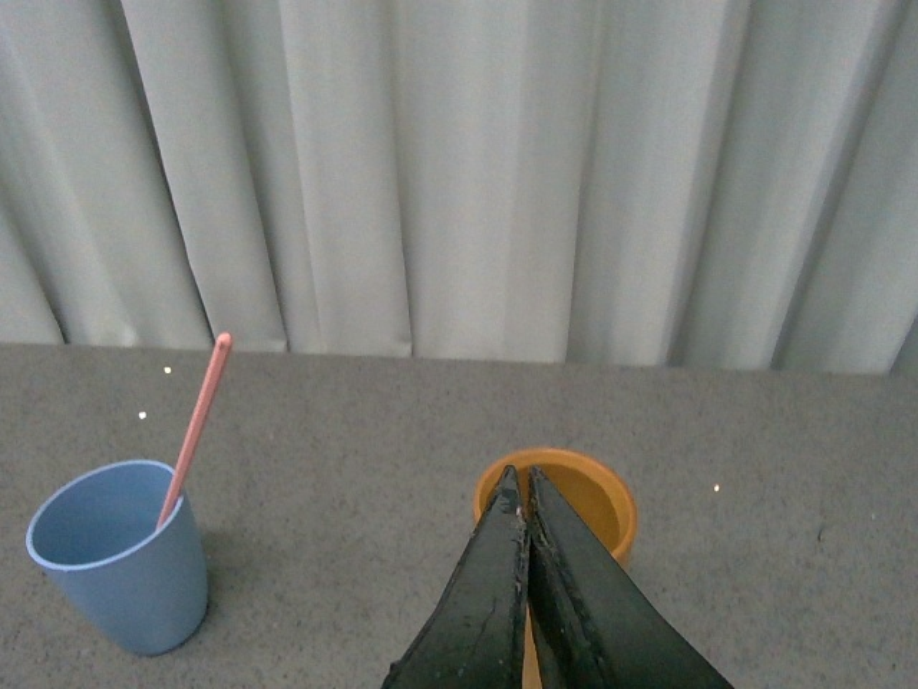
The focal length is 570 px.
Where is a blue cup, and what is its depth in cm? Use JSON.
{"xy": [135, 577], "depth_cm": 30.9}
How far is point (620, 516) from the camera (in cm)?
28.8
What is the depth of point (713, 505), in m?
0.449
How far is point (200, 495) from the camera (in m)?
0.460
